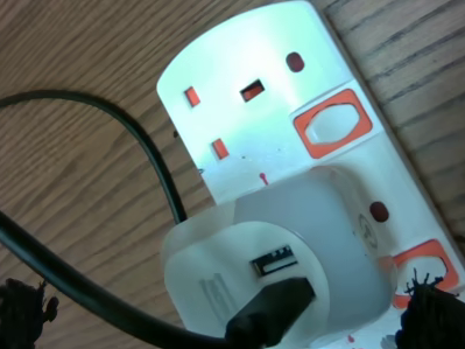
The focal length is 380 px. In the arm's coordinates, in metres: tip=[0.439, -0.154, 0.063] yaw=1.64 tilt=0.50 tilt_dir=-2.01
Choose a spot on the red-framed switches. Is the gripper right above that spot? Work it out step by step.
Red-framed switches: at (333, 130)
Going straight down, the gripper lands at: (225, 303)
Error right in the image ≈ 0.016 m
Error up in the image ≈ 0.040 m
Image right, in the arm's axes = (cos(yaw), sin(yaw)) = (cos(1.64), sin(1.64)) = (-0.069, 0.998)
Image up, in the arm's axes = (-sin(yaw), cos(yaw)) = (-0.998, -0.069)
Move = error right × image right + error up × image up = 0.016 × (-0.069, 0.998) + 0.040 × (-0.998, -0.069) = (-0.041, 0.013) m
New position = tip + move = (0.439, -0.154) + (-0.041, 0.013) = (0.398, -0.141) m
Length of the move = √((-0.041)² + 0.013²) = 0.043 m
Lined up (within 0.02 m)? 0.043 ≥ 0.02, so no
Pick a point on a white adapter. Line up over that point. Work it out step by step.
White adapter: at (265, 249)
Going straight down, the gripper lands at: (225, 303)
Error right in the image ≈ 0.006 m
Error up in the image ≈ 0.011 m
Image right, in the arm's axes = (cos(yaw), sin(yaw)) = (cos(1.64), sin(1.64)) = (-0.069, 0.998)
Image up, in the arm's axes = (-sin(yaw), cos(yaw)) = (-0.998, -0.069)
Move = error right × image right + error up × image up = 0.006 × (-0.069, 0.998) + 0.011 × (-0.998, -0.069) = (-0.011, 0.005) m
New position = tip + move = (0.439, -0.154) + (-0.011, 0.005) = (0.428, -0.149) m
Length of the move = √((-0.011)² + 0.005²) = 0.012 m
Lined up before the move (within 0.02 m)? 0.012 < 0.02, so yes
